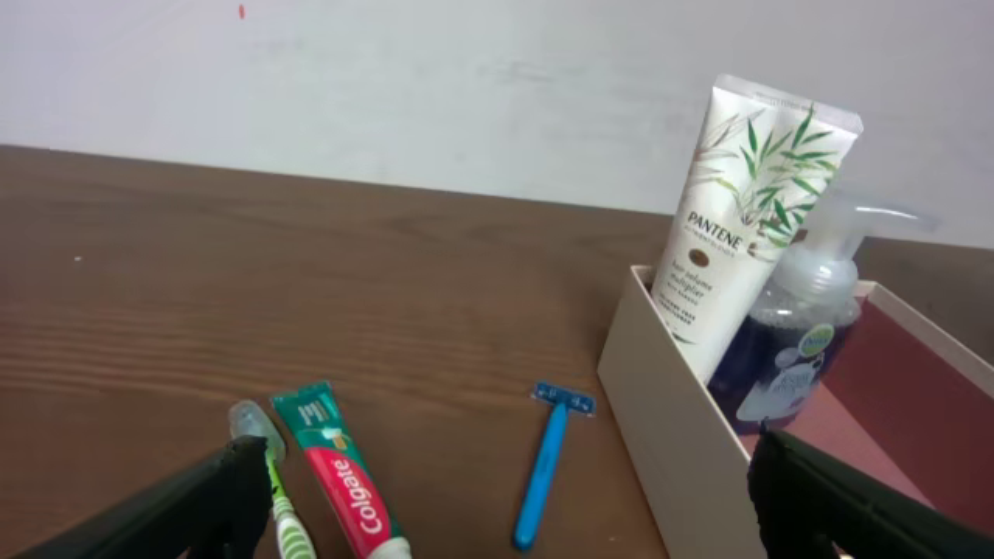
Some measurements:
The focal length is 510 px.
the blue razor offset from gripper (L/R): right by 4.4 cm
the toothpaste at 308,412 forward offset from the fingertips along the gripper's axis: 15.2 cm
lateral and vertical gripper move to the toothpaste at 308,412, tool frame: left by 10.9 cm and down by 12.0 cm
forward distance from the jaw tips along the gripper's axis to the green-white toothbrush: 13.1 cm
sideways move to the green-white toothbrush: left by 13.0 cm
